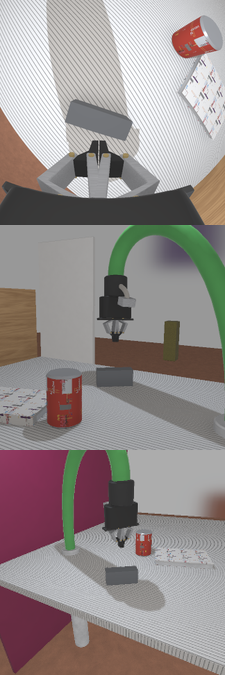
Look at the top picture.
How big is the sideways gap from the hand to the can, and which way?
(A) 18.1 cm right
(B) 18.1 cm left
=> A
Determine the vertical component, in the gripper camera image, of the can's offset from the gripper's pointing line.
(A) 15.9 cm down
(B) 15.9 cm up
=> B
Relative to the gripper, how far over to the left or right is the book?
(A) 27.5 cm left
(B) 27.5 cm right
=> B
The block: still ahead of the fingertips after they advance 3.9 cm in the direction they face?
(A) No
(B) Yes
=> B
